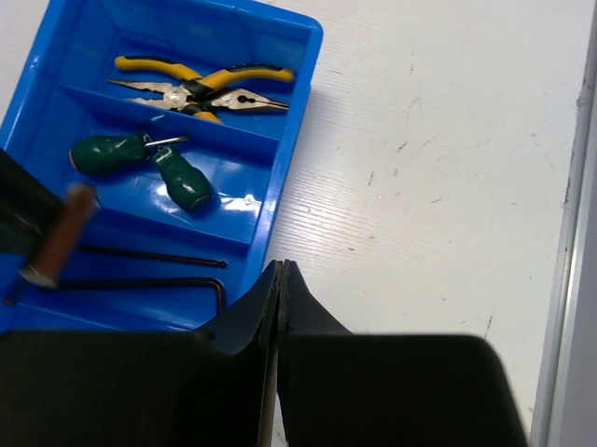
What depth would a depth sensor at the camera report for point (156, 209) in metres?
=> 0.323m
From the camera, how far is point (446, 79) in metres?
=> 0.352m
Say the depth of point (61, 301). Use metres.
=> 0.305m
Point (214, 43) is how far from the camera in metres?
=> 0.308m
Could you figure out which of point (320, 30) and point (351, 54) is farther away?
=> point (351, 54)
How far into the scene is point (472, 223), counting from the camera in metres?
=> 0.335m
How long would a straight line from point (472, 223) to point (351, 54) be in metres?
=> 0.198m
